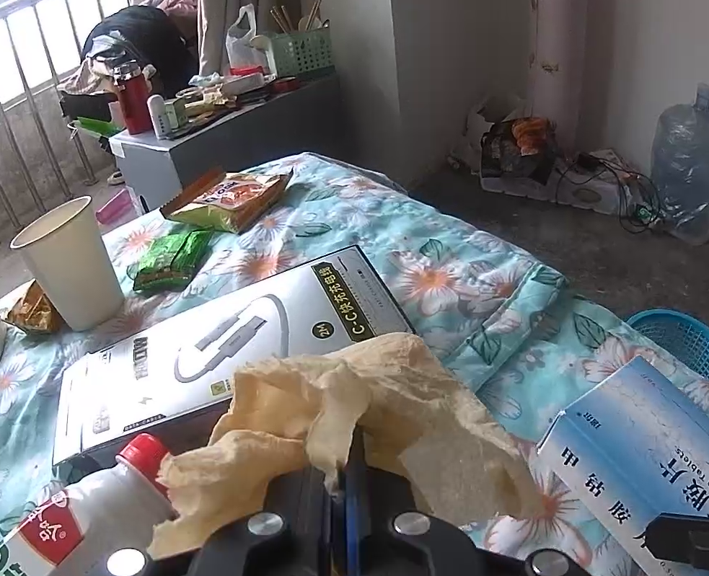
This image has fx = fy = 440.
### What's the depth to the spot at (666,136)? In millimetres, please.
1042 mm

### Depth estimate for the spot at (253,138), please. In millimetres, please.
1010 mm

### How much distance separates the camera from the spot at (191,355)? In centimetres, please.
22.3 cm

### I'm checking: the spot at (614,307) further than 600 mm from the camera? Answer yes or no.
yes

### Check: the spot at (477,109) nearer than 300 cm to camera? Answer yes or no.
yes

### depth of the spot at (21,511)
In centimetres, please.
17.2 cm

